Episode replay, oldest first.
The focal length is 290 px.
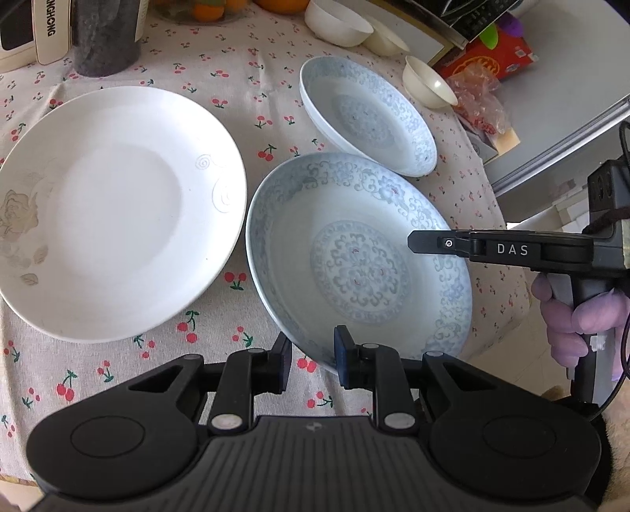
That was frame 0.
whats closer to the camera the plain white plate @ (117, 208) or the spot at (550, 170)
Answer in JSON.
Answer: {"estimate": "plain white plate @ (117, 208)"}
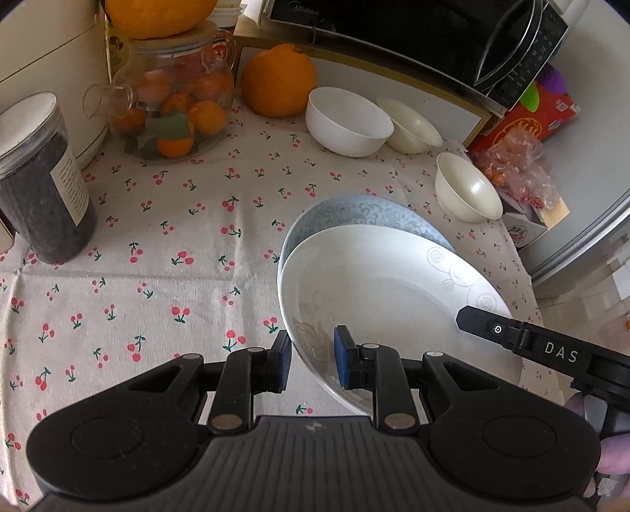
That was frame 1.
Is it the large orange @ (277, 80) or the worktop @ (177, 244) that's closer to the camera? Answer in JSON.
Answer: {"estimate": "worktop"}
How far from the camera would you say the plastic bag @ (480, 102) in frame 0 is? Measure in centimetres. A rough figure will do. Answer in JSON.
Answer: {"estimate_cm": 61}
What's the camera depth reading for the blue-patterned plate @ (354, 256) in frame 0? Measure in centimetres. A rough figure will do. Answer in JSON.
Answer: {"estimate_cm": 21}
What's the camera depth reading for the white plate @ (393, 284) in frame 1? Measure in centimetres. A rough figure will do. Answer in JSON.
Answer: {"estimate_cm": 21}
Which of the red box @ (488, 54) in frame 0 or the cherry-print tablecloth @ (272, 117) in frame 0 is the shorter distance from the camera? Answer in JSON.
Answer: {"estimate": "cherry-print tablecloth"}
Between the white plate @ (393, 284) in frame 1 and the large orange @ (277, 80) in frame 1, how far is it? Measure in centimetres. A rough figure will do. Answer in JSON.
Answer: {"estimate_cm": 25}
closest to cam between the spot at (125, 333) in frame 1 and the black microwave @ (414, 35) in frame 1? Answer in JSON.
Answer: {"estimate": "spot at (125, 333) in frame 1"}
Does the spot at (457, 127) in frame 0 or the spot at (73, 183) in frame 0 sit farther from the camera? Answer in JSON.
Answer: {"estimate": "spot at (457, 127) in frame 0"}
